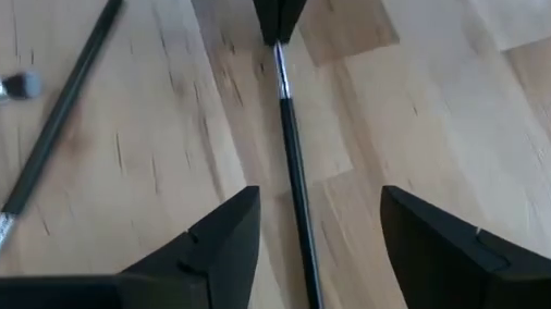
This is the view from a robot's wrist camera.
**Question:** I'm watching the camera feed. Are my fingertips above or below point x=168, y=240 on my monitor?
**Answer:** above

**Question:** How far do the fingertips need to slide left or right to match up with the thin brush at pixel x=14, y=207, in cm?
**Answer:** left by 11.6cm

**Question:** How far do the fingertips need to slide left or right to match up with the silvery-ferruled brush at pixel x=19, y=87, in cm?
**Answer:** left by 12.3cm

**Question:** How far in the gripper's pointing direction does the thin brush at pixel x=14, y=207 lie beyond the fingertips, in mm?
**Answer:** 19mm

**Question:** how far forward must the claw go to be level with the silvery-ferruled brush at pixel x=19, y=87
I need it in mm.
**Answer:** 47mm

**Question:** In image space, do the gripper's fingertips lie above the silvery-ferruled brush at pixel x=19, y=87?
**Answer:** no

